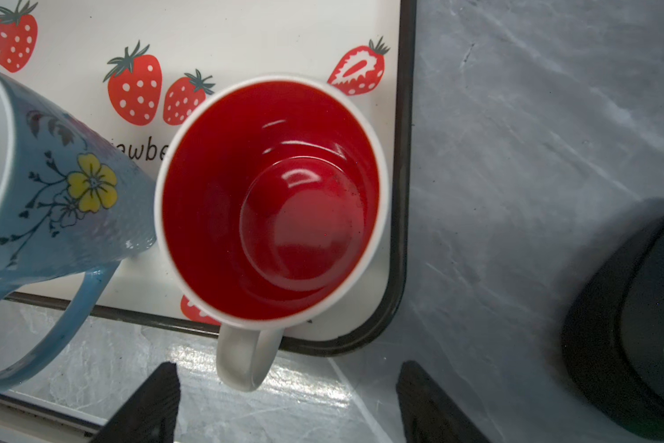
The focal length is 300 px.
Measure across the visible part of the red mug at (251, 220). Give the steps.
Physical size ≈ 8.4 cm
Edges: (184, 293), (357, 109)
Size in pixels = √((357 - 184)² + (293 - 109)²) = 253 px
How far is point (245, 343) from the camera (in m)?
0.11
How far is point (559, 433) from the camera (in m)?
0.14
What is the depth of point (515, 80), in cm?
17.4
